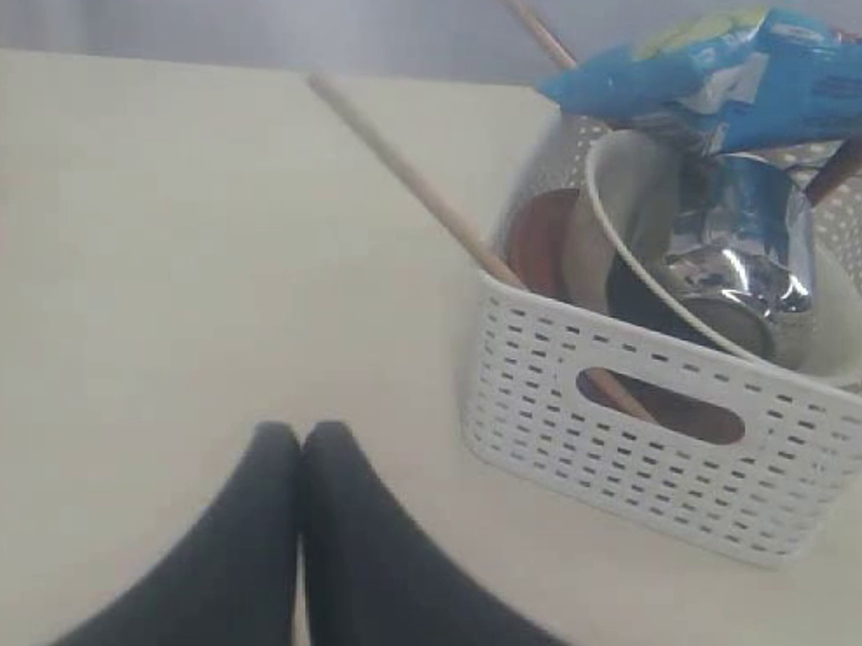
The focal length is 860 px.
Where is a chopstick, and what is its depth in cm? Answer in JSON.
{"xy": [398, 163], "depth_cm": 56.6}
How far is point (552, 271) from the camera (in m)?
0.362
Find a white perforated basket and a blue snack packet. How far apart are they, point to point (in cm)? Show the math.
White perforated basket: at (751, 498), depth ≈ 31.1 cm
Blue snack packet: at (754, 79), depth ≈ 29.7 cm
Gap across the image ≈ 14.7 cm
Depth gap = 31.1 − 29.7 = 1.4 cm
Total distance = √(gap across the image² + depth gap²) = √(14.7² + 1.4²) = 14.8 cm
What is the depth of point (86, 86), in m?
0.641
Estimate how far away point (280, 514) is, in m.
0.089
